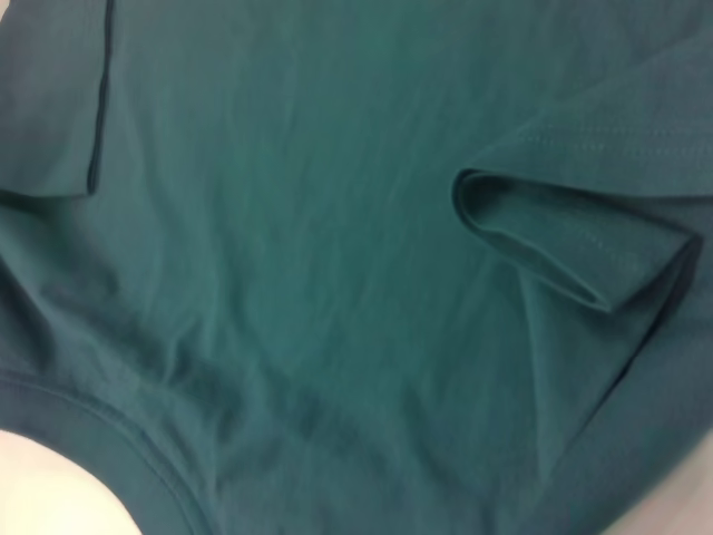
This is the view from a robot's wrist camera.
Query: Who's farther from the camera here, pixel (172, 37) or the shirt at (312, 244)?
Result: pixel (172, 37)
Query: Quick one: depth of pixel (130, 419)? Answer in inches.
Result: 12.3
Query: Answer this for the image: pixel (54, 37) closer to the camera than pixel (519, 284)?
Result: no
